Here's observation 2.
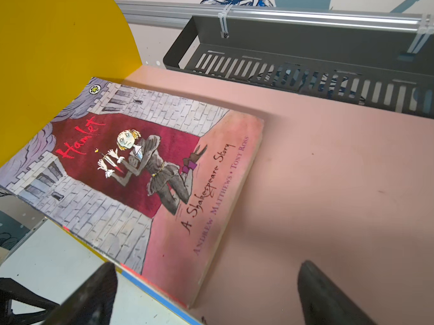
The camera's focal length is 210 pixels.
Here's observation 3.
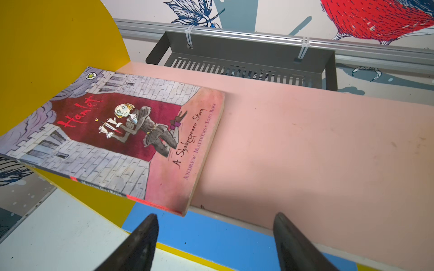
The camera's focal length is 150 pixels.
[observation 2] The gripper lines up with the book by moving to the left.
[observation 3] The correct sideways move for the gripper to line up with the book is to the left.
